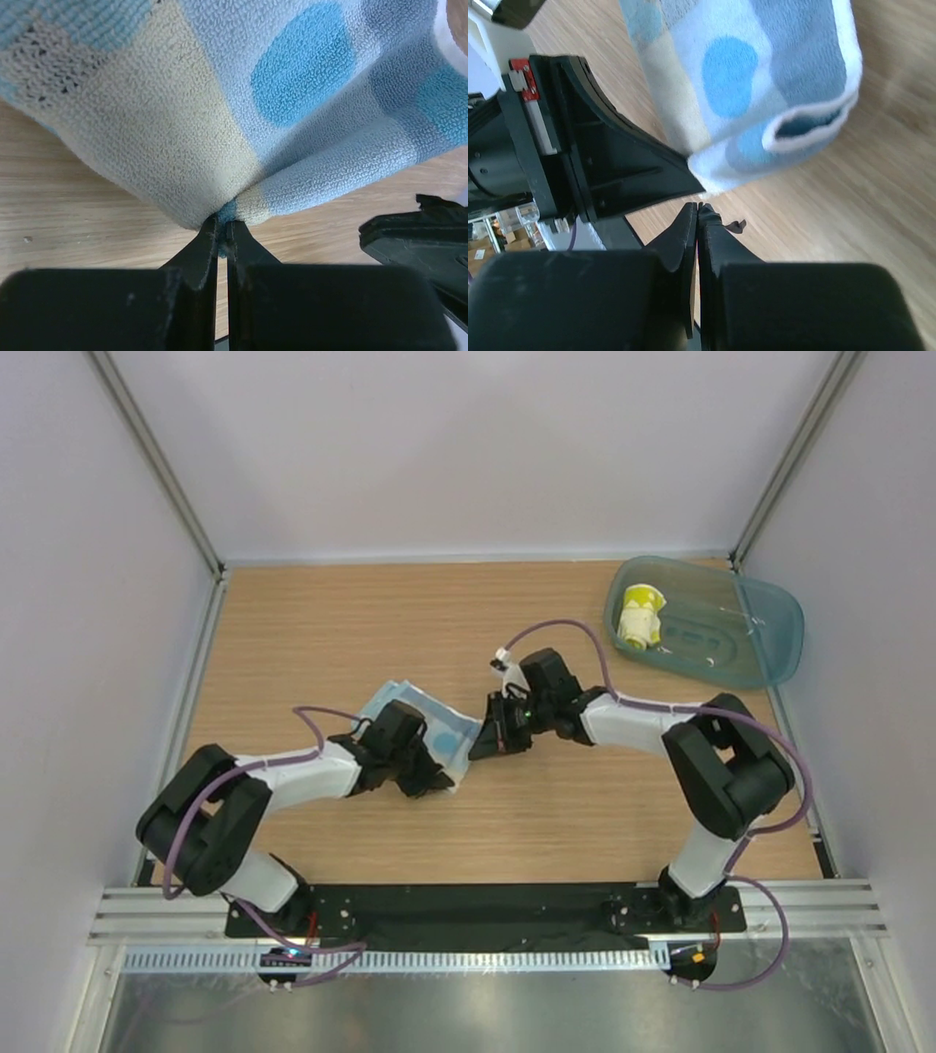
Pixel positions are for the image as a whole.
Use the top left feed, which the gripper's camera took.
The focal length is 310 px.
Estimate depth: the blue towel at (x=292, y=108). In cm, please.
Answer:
About 11.8 centimetres.
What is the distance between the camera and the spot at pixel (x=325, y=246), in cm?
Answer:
29.8 centimetres, roughly.
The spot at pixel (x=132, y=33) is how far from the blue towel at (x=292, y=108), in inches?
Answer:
The distance is about 2.7 inches.
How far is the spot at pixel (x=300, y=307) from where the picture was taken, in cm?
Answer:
It's about 3.1 centimetres away.
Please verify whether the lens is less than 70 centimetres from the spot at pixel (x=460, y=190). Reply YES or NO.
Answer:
YES
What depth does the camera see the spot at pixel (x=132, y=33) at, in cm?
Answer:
The camera is 6.7 centimetres from the spot at pixel (x=132, y=33).
